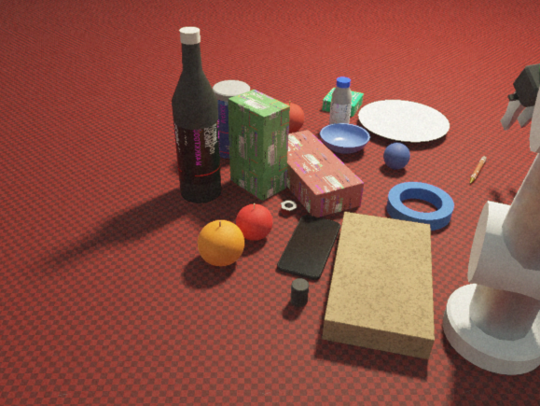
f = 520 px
How far from the box located at x=382, y=287 is the phone located at x=309, y=247?
Answer:
15.3cm
Quick one: depth of the box located at x=382, y=287?
Answer:
72.0cm
What distance separates the phone located at x=309, y=247 from the camera?
Answer:
83.1cm
How long would a straight line from pixel x=478, y=107 to the plate located at x=404, y=120 be?
Answer:
22.7cm
Please report the distance between the lens and pixel x=201, y=137.
Answer:
85.9cm
Give me the depth of the plate located at x=404, y=120.
Answer:
121.0cm
